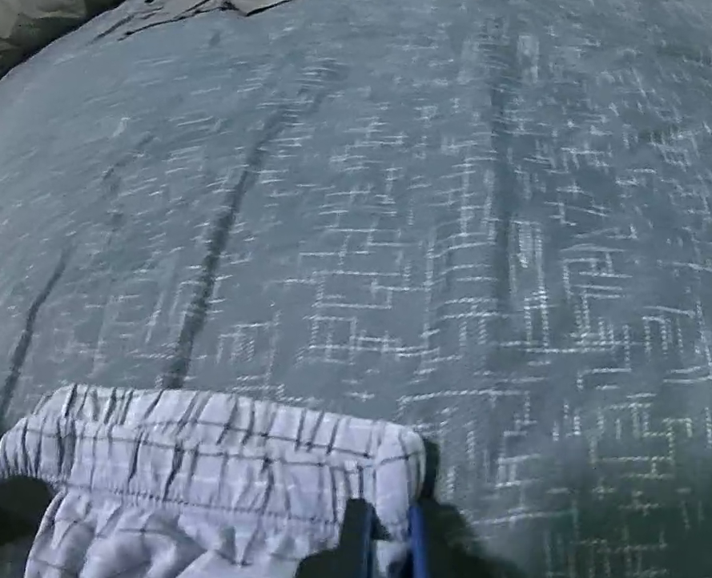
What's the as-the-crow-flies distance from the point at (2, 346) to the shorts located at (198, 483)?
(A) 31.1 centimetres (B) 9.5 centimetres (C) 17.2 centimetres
C
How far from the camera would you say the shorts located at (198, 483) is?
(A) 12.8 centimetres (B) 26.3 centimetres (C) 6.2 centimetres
A
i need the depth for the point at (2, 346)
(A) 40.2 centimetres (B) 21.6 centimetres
B
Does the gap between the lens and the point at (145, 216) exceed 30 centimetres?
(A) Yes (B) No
B
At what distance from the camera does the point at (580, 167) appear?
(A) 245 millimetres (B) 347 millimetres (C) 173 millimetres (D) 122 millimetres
C
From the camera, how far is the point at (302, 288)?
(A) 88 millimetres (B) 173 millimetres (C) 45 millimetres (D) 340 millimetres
B
